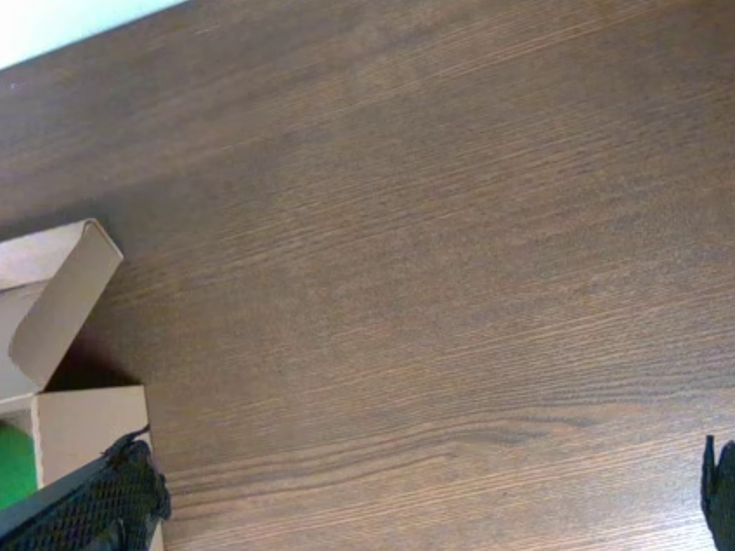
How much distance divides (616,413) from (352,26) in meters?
0.361

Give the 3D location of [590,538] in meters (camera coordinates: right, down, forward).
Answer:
(0.149, 0.176, 0.363)

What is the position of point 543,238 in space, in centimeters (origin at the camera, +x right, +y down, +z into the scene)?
(12.8, -2.7, 39.7)

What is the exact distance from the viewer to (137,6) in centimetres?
50.9

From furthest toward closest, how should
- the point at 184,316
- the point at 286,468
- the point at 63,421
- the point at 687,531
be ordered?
the point at 184,316
the point at 286,468
the point at 63,421
the point at 687,531

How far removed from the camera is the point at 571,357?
38.1 cm

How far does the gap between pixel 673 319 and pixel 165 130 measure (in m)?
0.429

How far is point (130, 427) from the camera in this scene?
0.446 meters

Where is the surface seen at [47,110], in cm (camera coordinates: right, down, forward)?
(-28.1, -14.8, 53.3)

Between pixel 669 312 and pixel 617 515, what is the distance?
141mm

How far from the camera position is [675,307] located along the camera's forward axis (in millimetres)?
365

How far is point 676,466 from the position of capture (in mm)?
353

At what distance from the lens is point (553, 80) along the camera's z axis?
1.342 ft

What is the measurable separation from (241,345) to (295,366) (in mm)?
47

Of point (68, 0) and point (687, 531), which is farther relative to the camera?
point (68, 0)

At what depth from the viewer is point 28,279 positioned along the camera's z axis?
19.60 inches

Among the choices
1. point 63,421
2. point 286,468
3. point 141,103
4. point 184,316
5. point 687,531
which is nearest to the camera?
point 687,531

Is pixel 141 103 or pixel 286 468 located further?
pixel 141 103

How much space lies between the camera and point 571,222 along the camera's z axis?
15.44 inches

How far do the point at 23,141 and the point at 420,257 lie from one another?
37.7 centimetres

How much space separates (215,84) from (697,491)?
48.0 centimetres

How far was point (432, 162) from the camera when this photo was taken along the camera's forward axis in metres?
0.427

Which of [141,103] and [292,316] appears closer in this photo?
[292,316]
